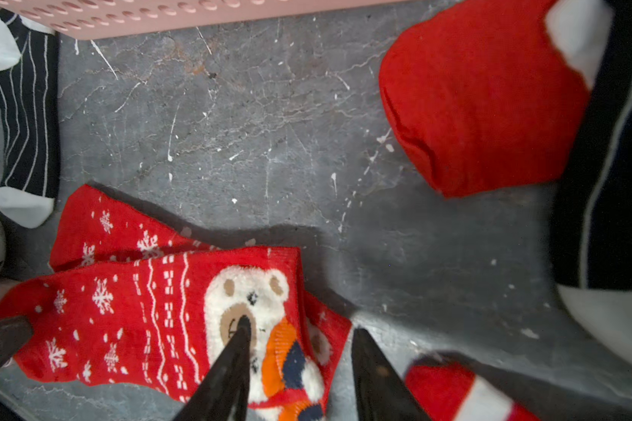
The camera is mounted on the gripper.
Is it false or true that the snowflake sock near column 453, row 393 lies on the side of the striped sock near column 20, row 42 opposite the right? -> False.
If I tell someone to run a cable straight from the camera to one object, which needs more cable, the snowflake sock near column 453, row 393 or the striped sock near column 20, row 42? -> The striped sock.
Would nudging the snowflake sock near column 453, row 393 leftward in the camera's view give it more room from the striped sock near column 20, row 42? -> No.
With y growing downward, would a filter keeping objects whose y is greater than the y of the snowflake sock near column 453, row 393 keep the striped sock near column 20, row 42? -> No.
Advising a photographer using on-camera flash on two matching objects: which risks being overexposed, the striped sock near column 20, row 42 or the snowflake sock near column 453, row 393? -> The snowflake sock.
